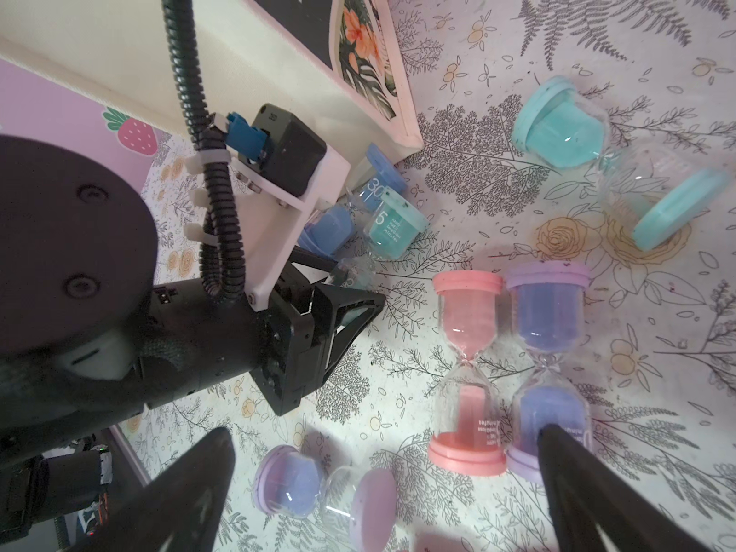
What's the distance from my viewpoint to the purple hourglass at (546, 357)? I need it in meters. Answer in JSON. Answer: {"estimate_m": 0.168}
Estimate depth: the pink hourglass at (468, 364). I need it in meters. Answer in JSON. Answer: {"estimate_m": 0.187}
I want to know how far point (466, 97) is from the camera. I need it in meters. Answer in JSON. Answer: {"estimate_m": 0.252}
